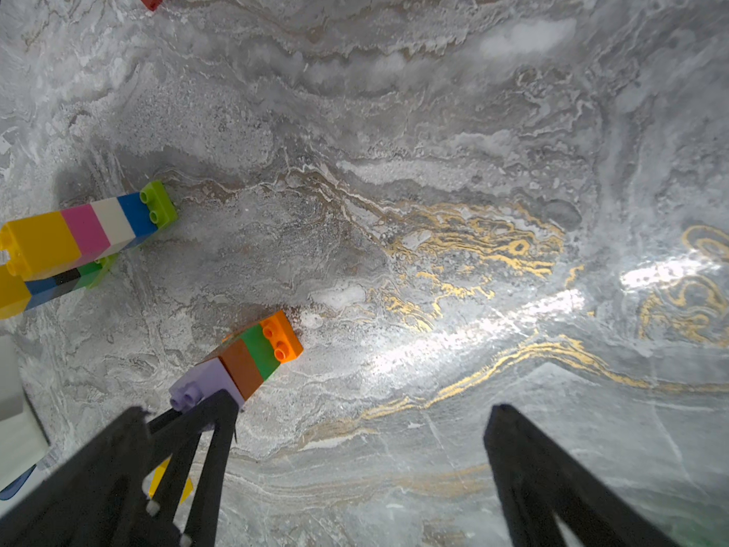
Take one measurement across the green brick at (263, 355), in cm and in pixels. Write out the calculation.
Real size ≈ 3.2 cm
Endpoints: (249, 328), (272, 372)
Size in the image = √((272 - 249)² + (372 - 328)²) = 50 px
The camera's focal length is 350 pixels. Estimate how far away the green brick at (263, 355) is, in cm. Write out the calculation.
Depth = focal length · real size / size in the image = 350 · 3.2 / 50 = 22.4 cm
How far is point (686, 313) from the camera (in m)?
0.142
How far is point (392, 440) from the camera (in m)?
0.230
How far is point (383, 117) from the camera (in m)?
0.180
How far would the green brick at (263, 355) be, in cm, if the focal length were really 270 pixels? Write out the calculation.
Depth = focal length · real size / size in the image = 270 · 3.2 / 50 = 17.3 cm
